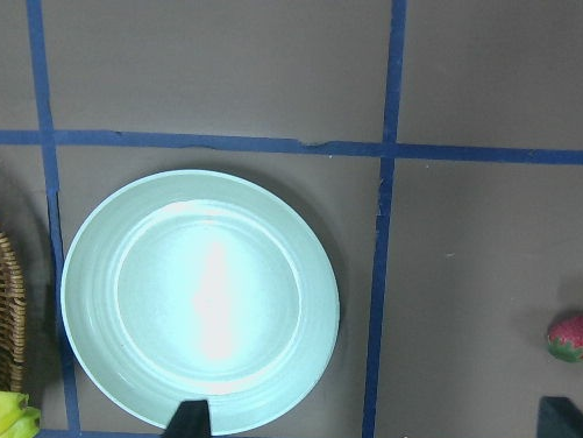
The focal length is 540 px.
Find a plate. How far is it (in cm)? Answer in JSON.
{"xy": [199, 288], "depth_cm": 40.1}
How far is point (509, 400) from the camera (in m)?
0.43
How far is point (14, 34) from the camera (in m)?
0.36
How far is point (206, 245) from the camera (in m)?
0.39
